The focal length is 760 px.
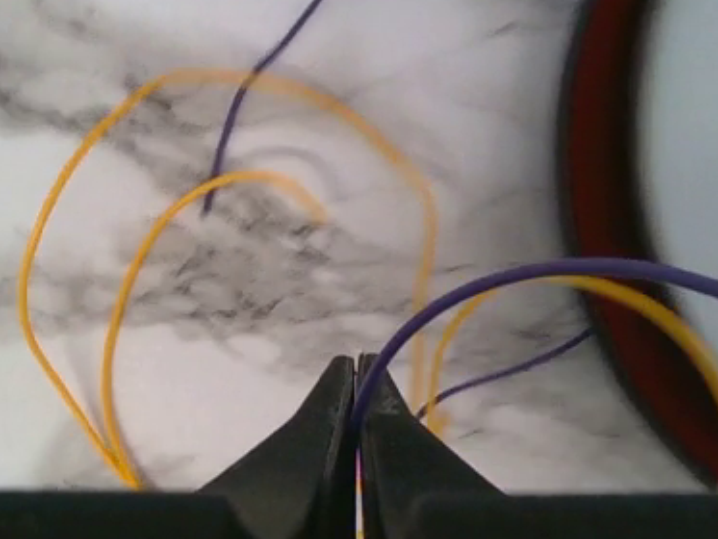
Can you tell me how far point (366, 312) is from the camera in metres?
0.200

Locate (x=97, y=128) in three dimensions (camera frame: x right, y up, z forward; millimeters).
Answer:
(-68, 37, 197)

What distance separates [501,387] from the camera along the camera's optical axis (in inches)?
7.97

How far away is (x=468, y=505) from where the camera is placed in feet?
0.109

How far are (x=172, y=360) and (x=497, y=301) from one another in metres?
0.087

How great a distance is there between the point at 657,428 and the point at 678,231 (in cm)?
4.9

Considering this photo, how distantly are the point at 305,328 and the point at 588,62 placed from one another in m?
0.097

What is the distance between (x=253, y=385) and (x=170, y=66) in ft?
0.284

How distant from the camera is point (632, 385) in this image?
7.05 inches

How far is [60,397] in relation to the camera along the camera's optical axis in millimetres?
191

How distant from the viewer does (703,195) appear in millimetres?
189

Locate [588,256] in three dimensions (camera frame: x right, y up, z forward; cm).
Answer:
(5.4, 0.3, 17.8)

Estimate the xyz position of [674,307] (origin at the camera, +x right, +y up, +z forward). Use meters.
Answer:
(0.077, -0.009, 0.182)

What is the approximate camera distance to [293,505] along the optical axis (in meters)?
0.076

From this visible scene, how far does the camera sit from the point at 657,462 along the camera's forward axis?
205mm

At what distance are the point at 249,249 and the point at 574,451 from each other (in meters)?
0.103

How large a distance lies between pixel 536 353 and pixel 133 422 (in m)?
0.107

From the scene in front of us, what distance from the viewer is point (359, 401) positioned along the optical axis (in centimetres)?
11.9
